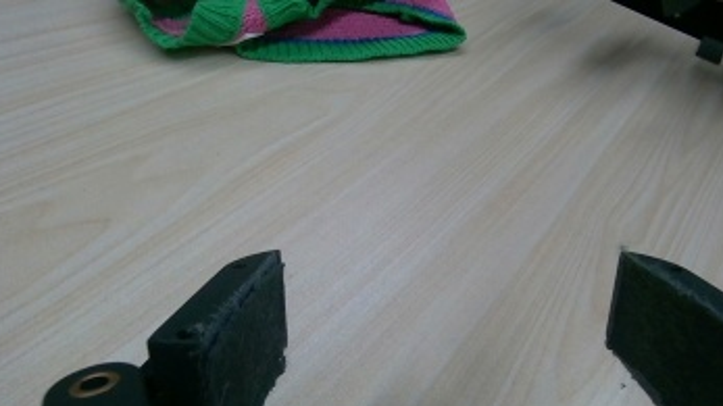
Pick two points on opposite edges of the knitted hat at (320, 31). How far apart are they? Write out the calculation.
Physical size ≈ 19.0 cm
Edge pixels: (142, 31), (461, 31)
Size in the image = 461 - 142 = 319 px
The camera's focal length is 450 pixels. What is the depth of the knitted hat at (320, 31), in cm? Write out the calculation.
Depth = focal length · physical size / size in the image = 450 · 19.0 / 319 = 26.8 cm
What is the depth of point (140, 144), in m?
0.195
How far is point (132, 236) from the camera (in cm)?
16.5
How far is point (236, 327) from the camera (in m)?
0.072
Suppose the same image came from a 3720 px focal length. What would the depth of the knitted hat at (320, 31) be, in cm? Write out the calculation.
Depth = focal length · physical size / size in the image = 3720 · 19.0 / 319 = 221.6 cm
